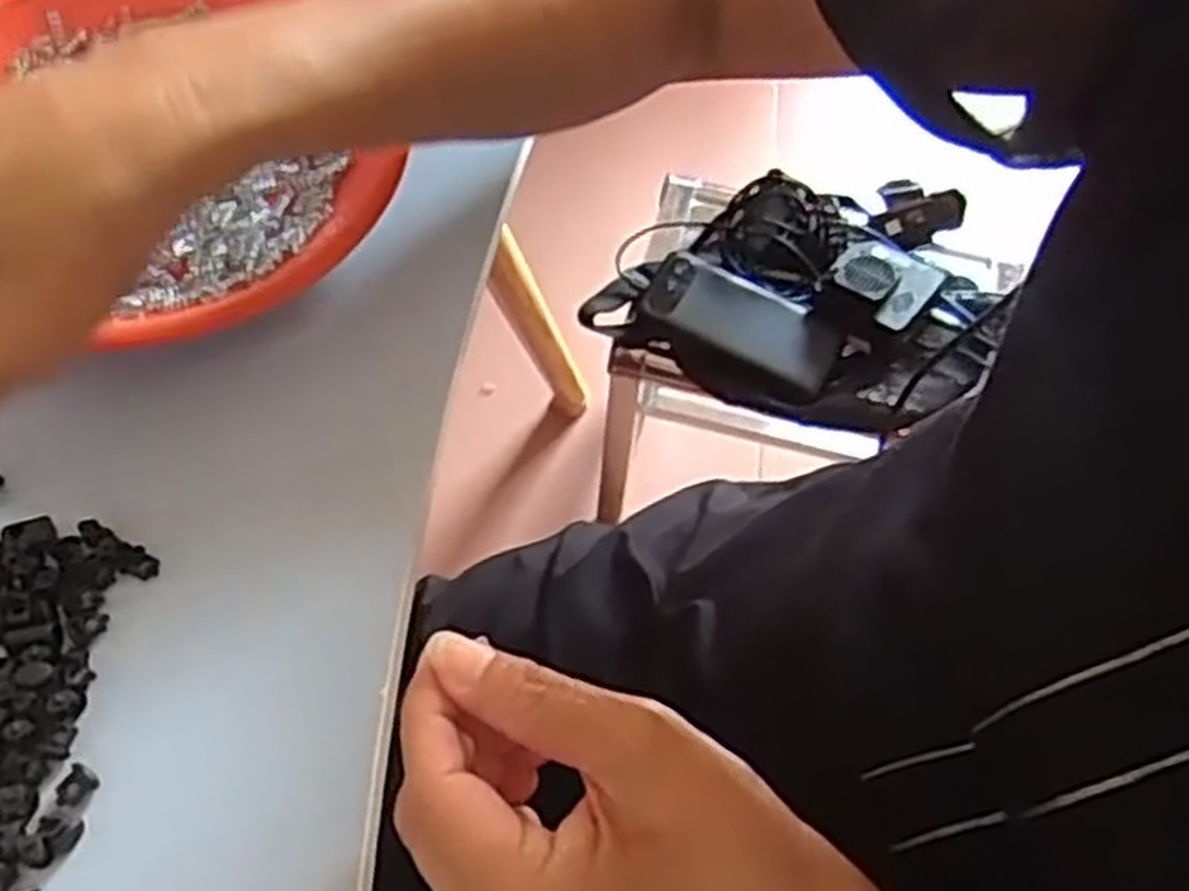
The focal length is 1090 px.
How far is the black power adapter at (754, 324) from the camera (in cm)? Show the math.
Edge pixels: (651, 281), (832, 368)
Real size ≈ 16.0 cm
Apparent size = √((832 − 651)² + (368 − 281)²) = 201 px
Depth = focal length × real size ÷ apparent size = 1090 × 16.0 ÷ 201 = 86.8 cm
